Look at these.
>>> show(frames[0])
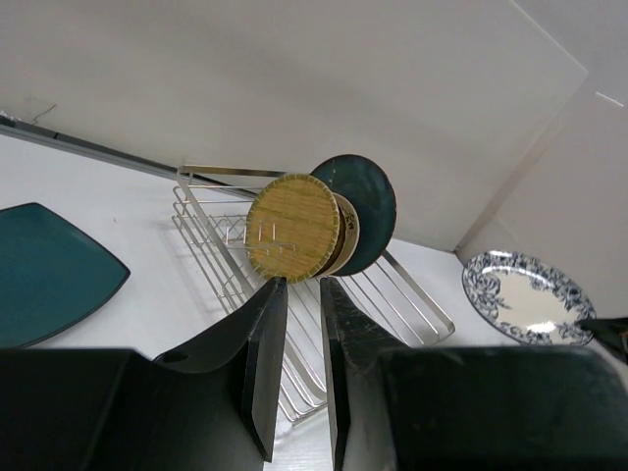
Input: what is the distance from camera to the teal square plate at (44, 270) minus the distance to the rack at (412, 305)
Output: -35.3 cm
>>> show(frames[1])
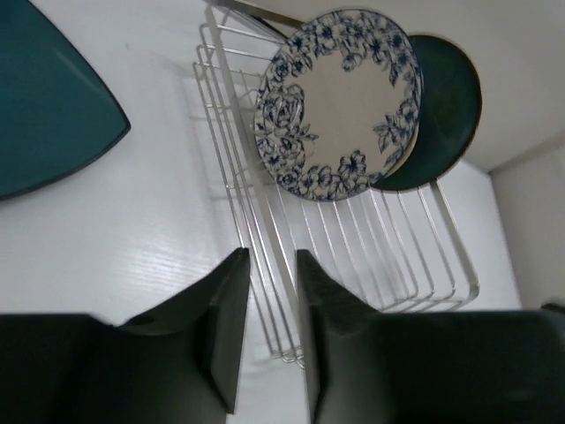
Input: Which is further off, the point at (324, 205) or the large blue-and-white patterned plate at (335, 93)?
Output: The point at (324, 205)
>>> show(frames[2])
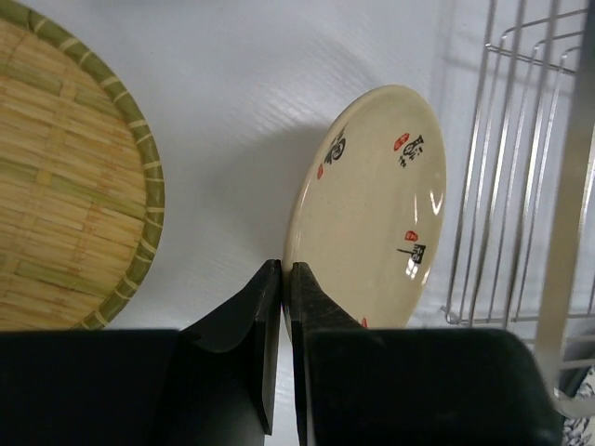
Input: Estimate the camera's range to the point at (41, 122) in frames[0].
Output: 64.1 cm
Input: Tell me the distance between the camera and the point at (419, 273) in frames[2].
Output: 23.7 cm
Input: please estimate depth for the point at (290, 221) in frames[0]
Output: 61.5 cm
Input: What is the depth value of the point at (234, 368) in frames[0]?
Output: 6.5 cm
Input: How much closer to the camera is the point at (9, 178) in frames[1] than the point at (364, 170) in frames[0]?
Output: 35.4 cm
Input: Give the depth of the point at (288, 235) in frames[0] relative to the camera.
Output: 61.4 cm
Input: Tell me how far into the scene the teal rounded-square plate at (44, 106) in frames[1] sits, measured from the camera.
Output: 31.5 cm
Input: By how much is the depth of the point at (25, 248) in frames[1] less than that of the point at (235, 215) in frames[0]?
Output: 44.7 cm
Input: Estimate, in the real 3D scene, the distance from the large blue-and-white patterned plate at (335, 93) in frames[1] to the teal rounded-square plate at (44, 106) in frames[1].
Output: 29.7 cm
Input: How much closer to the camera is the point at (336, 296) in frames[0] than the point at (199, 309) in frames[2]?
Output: 10.6 cm
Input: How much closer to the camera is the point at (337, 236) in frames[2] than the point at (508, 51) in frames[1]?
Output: 43.7 cm
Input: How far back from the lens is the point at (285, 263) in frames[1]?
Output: 30.5 cm
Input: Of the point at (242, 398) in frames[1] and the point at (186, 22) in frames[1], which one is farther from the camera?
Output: The point at (186, 22) in frames[1]
